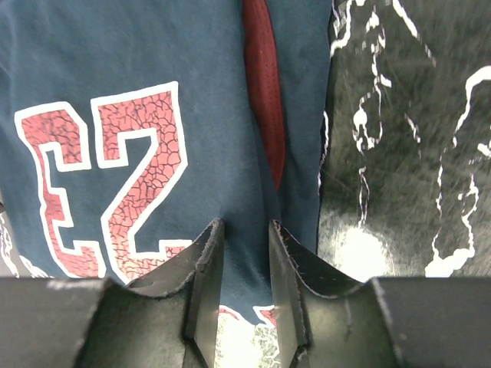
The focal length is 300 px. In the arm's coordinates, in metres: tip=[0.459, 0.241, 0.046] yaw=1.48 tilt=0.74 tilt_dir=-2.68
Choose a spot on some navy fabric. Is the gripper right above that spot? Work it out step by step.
Navy fabric: pixel (72, 51)
Where the gripper would land: (245, 226)
Error right in the picture ≈ -0.103 m
Error up in the picture ≈ 0.089 m
Picture right, in the arm's axes = (cos(yaw), sin(yaw)) = (cos(1.48), sin(1.48)) = (0.091, 0.996)
Picture up, in the arm's axes = (-sin(yaw), cos(yaw)) = (-0.996, 0.091)
Move = error right × picture right + error up × picture up = -0.103 × (0.091, 0.996) + 0.089 × (-0.996, 0.091) = (-0.098, -0.094) m
Goal = tip + move = (0.459, 0.241) + (-0.098, -0.094) = (0.361, 0.147) m
Length of the move = √((-0.098)² + (-0.094)²) = 0.136 m
Lined up (within 0.02 m)? 0.136 ≥ 0.02, so no
